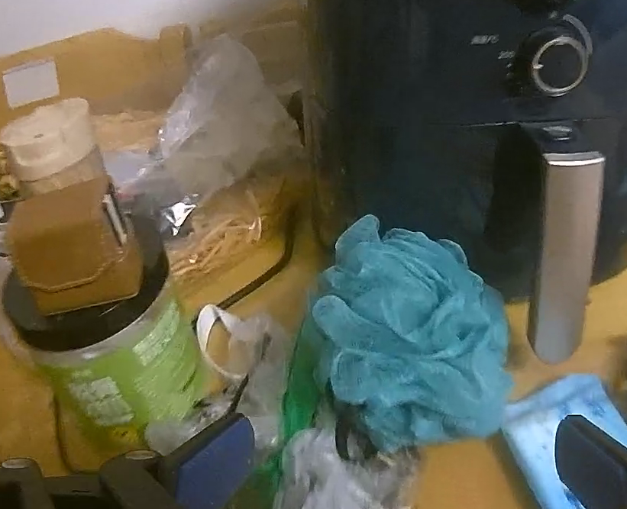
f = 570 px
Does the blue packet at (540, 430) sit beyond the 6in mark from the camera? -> yes
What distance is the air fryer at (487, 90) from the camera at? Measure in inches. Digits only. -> 10.5
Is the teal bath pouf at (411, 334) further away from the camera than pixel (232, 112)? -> no
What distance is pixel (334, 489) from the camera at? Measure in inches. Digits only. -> 10.2
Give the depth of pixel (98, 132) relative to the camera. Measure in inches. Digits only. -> 20.3
